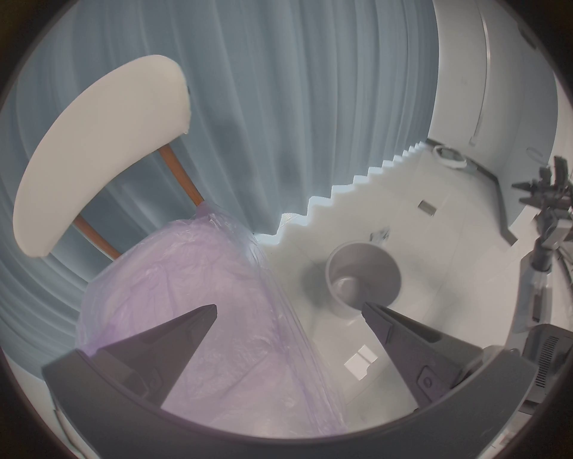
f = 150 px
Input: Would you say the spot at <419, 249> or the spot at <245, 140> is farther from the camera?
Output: the spot at <419, 249>
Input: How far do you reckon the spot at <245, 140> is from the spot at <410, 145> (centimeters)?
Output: 181.4 centimetres
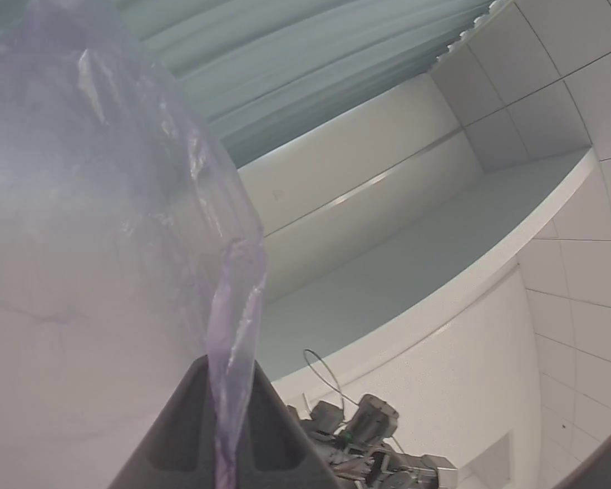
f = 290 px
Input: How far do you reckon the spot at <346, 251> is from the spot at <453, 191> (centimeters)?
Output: 110.5 centimetres
